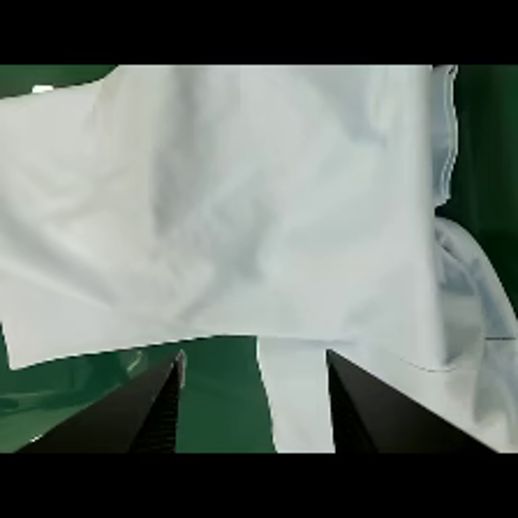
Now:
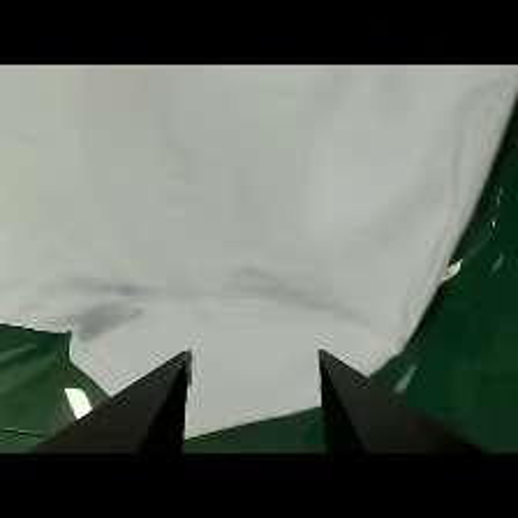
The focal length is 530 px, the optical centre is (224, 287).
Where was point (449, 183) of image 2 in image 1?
out of view
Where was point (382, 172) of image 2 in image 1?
out of view
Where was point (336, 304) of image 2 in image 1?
out of view
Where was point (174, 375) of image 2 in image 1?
on the gripper
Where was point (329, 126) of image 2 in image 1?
out of view
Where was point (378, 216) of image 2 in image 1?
out of view
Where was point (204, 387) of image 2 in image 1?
out of view
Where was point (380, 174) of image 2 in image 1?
out of view
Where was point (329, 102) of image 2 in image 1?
out of view
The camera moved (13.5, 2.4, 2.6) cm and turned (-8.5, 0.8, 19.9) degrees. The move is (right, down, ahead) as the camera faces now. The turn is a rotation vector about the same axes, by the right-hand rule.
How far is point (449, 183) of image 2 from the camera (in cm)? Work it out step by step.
Same point in image 1: out of view, so can't triangulate
Depth: about 27.5 cm
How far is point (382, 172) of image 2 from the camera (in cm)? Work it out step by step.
Same point in image 1: out of view, so can't triangulate
Depth: about 28.5 cm
